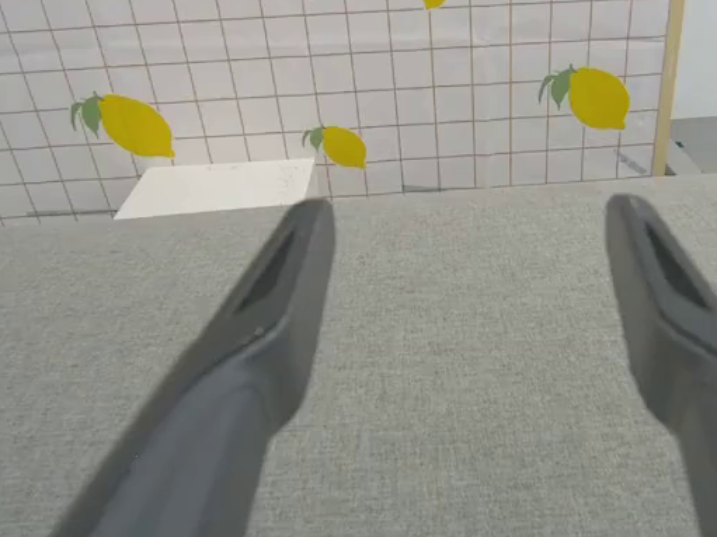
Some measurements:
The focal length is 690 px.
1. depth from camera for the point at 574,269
Approximately 11.9 inches
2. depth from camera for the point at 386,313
Approximately 11.5 inches
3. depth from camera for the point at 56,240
Approximately 15.2 inches
